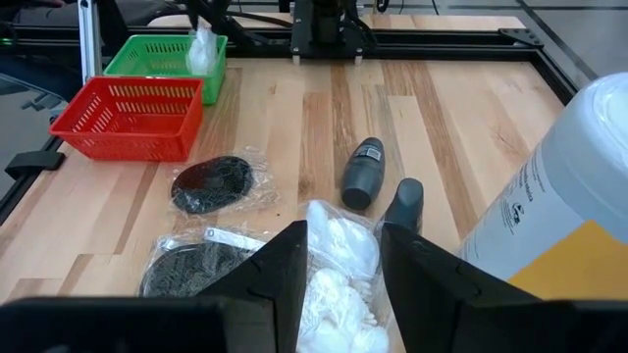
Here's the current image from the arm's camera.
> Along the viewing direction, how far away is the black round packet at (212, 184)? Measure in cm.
37.7
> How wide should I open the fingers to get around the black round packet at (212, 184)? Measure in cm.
9.8
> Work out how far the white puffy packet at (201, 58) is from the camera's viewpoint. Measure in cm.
46.2
